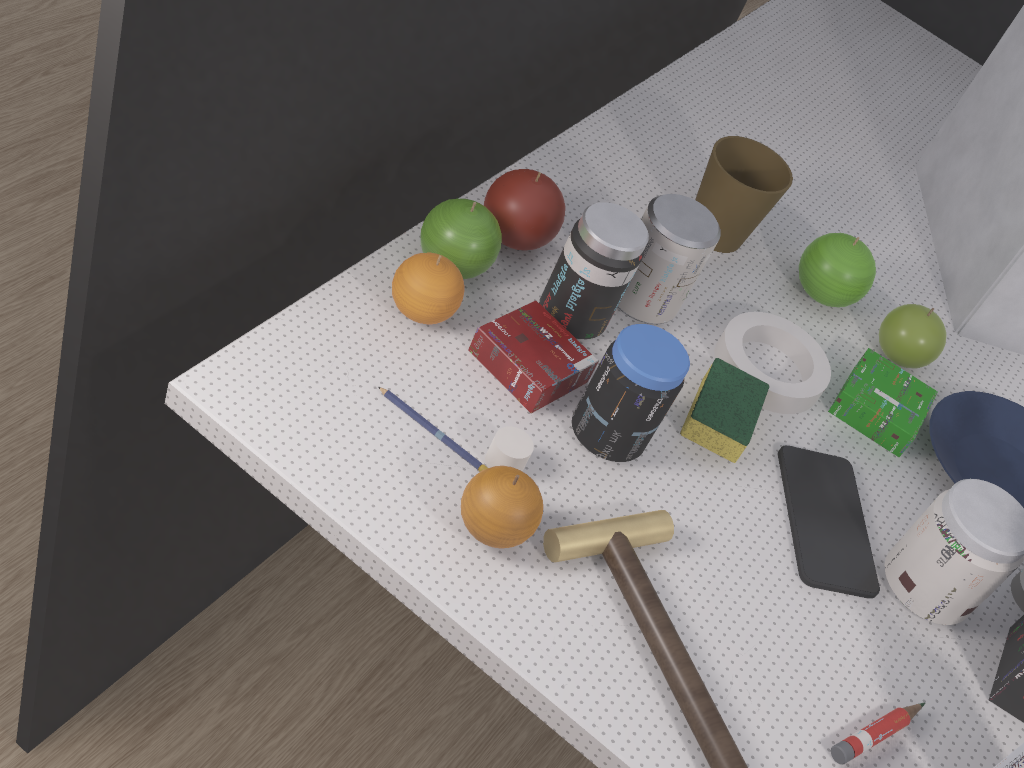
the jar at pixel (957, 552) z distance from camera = 3.6 feet
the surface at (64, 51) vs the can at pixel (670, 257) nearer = the can at pixel (670, 257)
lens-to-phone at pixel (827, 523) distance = 3.9 feet
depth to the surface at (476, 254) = 4.0 feet
